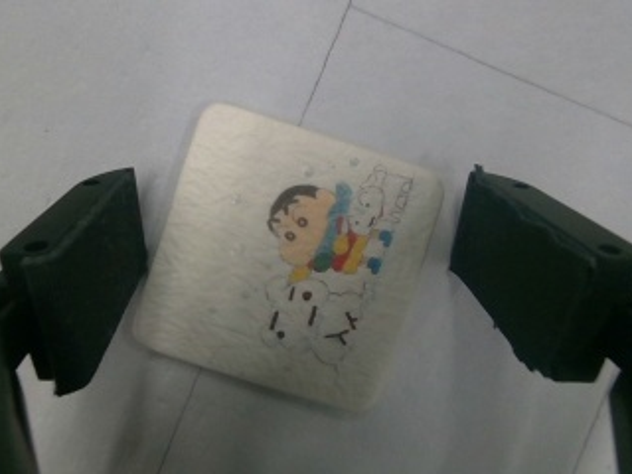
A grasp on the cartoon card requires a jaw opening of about 5.7 cm.
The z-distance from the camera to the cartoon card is 9.5 cm.
